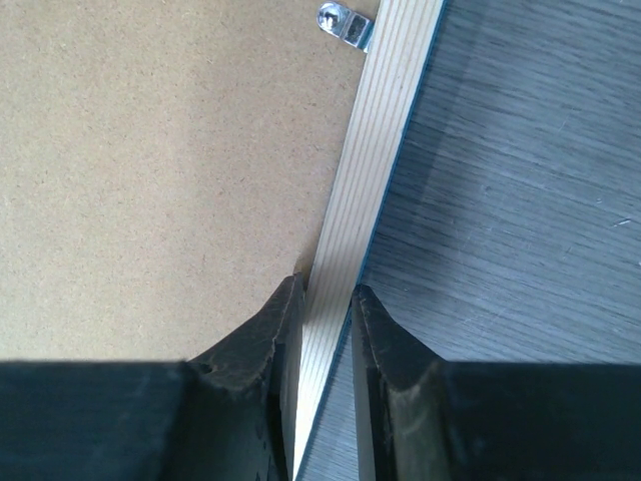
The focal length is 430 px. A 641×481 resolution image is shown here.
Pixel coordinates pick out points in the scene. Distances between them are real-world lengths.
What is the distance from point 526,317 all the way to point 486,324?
0.01 m

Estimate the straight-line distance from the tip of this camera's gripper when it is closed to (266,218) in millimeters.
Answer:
33

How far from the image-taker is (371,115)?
12.5 centimetres

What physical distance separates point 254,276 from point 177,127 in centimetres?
5.8

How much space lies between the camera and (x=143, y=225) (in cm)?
16.3

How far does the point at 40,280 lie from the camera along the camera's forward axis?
0.18m

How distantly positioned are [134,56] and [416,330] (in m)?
0.14

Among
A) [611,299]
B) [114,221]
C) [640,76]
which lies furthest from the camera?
[114,221]

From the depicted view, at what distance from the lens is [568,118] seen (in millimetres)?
124

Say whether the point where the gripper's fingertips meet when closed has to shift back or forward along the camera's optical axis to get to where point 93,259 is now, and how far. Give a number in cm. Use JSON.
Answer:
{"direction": "forward", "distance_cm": 2.4}

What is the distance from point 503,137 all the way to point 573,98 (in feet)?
0.07

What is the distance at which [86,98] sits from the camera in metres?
0.15

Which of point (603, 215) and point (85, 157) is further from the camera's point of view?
point (85, 157)

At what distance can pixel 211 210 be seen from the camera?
0.506 feet

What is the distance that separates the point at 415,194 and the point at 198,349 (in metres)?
0.11

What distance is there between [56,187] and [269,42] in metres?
0.10

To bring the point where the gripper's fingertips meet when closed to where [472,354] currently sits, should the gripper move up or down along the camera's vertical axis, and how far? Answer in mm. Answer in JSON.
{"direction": "down", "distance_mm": 25}

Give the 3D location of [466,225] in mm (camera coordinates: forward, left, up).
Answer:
(143, -49, 5)

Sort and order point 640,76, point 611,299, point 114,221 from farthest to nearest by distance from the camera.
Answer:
point 114,221 > point 611,299 > point 640,76

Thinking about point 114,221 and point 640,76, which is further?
point 114,221

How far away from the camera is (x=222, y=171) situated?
14.8 centimetres

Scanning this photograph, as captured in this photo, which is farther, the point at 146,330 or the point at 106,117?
the point at 146,330

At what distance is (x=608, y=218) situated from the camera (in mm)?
131

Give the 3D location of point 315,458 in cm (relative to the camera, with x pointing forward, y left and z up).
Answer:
(18.8, 0.2, -9.5)

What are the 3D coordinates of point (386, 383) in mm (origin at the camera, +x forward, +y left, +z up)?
(64, -10, -21)

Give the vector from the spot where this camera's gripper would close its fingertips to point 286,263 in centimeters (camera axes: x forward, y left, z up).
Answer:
(0.5, 1.5, 0.9)

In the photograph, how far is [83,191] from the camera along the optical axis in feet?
0.54
